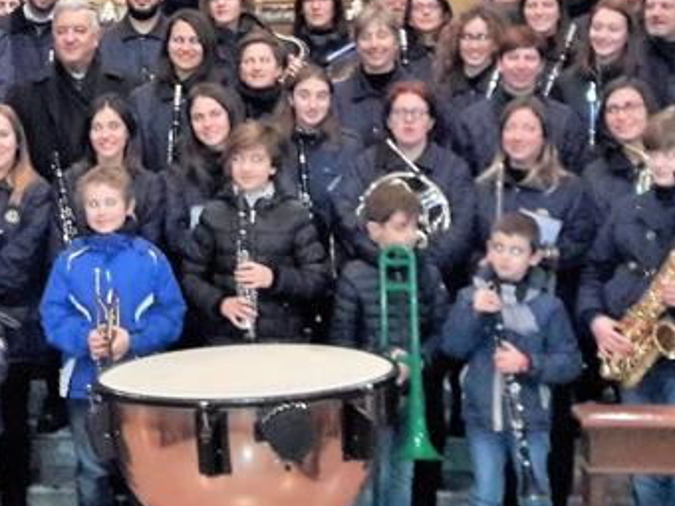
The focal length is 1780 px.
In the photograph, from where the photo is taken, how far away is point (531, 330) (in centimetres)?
598

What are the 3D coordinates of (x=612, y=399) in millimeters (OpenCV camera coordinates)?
(1019, 547, 6797)

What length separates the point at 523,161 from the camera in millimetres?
6359

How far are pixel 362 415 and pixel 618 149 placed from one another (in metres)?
2.03

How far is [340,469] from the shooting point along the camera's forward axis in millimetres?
5008

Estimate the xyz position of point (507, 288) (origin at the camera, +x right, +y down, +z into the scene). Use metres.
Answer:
(0.56, 0.12, 6.00)

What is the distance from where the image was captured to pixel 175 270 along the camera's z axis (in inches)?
253

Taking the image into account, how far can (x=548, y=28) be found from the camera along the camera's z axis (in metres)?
7.57

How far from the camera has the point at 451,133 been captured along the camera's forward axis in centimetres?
700

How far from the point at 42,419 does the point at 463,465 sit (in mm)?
1695

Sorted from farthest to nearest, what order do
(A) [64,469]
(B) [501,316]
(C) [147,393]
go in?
(A) [64,469] → (B) [501,316] → (C) [147,393]

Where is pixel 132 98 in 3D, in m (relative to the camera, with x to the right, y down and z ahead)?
(-0.82, -0.62, 7.04)

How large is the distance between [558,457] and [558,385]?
12.0 inches

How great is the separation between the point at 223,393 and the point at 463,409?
5.05ft

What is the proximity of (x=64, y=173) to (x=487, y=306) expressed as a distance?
5.74ft

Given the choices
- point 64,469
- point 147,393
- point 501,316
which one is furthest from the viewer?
point 64,469

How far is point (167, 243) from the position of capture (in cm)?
640

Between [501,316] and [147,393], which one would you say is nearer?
[147,393]

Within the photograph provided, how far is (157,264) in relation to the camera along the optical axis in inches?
239

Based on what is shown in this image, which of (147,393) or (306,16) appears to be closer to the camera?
(147,393)

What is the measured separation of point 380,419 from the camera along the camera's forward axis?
200 inches

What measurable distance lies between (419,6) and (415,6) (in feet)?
0.09

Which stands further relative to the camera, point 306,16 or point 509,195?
point 306,16
